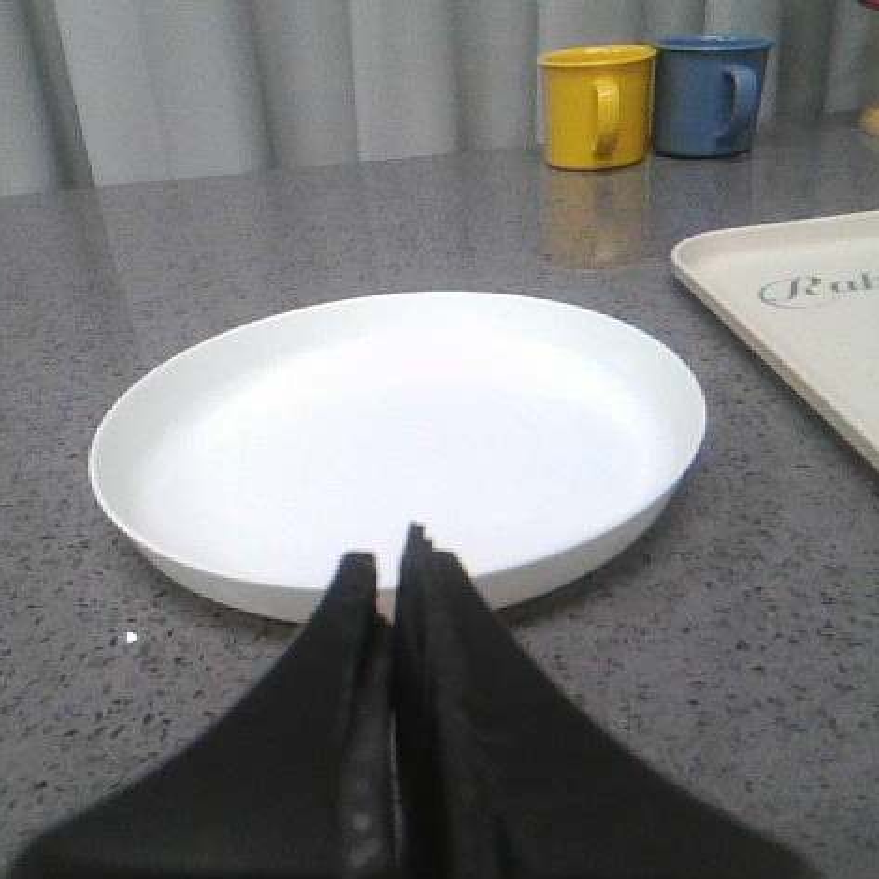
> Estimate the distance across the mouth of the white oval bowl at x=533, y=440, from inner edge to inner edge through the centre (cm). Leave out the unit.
17.9
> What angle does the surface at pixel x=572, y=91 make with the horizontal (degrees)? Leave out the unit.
87
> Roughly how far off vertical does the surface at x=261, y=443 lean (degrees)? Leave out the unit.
89
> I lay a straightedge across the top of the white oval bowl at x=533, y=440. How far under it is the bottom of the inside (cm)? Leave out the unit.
1.9
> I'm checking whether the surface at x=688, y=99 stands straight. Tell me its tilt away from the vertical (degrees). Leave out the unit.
3
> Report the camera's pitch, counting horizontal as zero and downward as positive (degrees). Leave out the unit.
29
